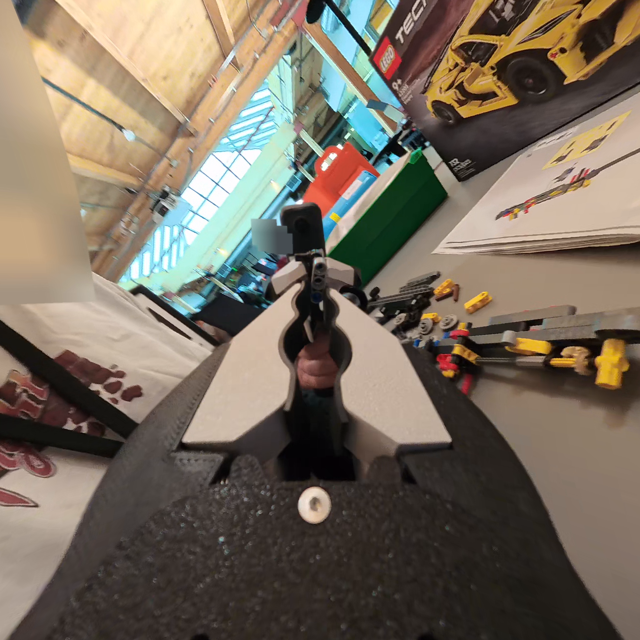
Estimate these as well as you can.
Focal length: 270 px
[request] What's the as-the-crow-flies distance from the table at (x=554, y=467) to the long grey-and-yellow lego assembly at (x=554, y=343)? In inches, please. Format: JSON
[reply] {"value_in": 2.7}
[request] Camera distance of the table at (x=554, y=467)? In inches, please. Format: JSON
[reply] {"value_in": 5.4}
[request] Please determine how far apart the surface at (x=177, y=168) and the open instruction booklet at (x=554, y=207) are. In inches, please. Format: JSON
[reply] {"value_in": 228.1}
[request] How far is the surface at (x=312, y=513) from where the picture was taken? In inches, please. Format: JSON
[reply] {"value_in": 2.1}
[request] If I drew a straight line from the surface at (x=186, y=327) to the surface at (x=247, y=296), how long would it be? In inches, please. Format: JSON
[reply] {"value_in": 153.6}
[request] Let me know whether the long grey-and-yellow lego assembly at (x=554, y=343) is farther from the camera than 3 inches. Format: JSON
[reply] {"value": true}
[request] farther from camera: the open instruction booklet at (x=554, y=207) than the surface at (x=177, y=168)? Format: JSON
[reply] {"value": false}
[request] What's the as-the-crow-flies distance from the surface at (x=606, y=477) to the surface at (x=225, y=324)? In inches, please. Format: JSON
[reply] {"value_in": 56.7}
